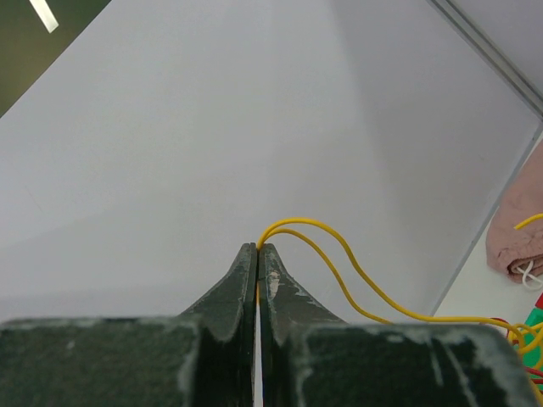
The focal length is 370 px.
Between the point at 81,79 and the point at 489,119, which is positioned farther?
the point at 489,119

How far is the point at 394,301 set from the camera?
2.679 ft

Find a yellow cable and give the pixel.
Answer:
(361,275)

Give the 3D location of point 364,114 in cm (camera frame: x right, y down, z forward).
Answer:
(20.7, -20.0, 82.3)

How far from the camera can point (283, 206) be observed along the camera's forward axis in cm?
76.4

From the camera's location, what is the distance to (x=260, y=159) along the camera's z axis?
0.754m

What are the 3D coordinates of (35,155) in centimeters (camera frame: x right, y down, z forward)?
(-42.1, -8.5, 63.8)

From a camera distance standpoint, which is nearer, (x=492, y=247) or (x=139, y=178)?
(x=139, y=178)

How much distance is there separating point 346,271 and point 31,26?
6.992 feet

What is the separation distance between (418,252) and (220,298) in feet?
2.764

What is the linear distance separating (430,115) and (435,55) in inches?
5.80

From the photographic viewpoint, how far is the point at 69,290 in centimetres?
64.2

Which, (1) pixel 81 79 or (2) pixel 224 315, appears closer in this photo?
(2) pixel 224 315

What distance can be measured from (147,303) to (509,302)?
68.2cm

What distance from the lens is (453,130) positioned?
2.913ft

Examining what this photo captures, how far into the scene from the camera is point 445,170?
0.879 m

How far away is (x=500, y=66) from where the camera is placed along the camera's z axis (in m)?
0.913

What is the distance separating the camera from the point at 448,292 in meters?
0.833
